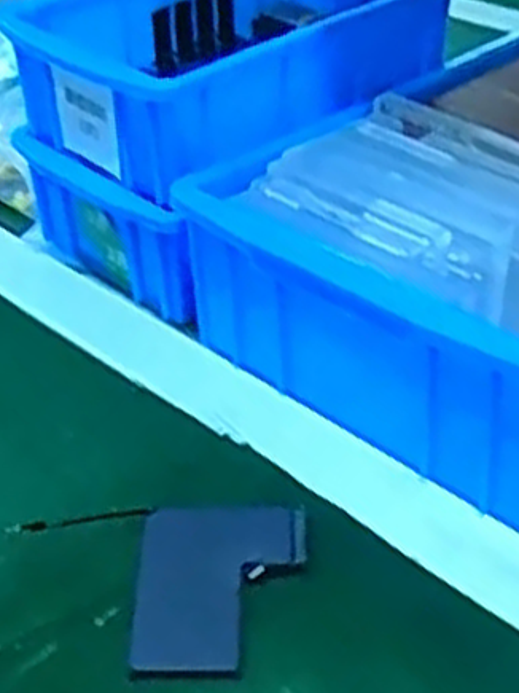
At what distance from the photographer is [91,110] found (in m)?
0.547

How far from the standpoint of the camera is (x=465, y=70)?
59.4 cm

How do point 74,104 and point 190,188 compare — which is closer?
point 190,188

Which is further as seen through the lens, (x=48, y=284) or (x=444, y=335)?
(x=48, y=284)

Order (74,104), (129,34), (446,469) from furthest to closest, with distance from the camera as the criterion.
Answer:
(129,34)
(74,104)
(446,469)

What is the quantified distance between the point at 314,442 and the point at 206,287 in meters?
0.091

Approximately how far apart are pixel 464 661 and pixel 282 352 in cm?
16.3

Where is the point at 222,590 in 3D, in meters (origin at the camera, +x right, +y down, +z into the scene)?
(-0.013, 0.085, 0.402)

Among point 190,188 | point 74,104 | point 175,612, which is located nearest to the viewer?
point 175,612

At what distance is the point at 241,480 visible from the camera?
1.501 ft

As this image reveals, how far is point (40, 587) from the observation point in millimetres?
410

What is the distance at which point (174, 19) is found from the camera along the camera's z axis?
63.3 centimetres

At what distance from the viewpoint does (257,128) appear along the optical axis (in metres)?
0.534

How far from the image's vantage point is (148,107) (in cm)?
50.4

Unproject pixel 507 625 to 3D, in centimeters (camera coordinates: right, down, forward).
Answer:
(8.2, 9.3, 38.8)

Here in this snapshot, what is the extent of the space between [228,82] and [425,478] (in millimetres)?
193

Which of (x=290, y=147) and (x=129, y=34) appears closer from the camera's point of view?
(x=290, y=147)

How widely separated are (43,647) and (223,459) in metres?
0.114

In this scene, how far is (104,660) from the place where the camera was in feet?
1.259

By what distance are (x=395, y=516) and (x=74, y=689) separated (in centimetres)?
13.7

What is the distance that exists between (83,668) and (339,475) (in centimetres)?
12.9

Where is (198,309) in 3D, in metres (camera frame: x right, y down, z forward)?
(-0.028, -0.017, 0.531)

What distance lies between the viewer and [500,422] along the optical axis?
0.409 meters
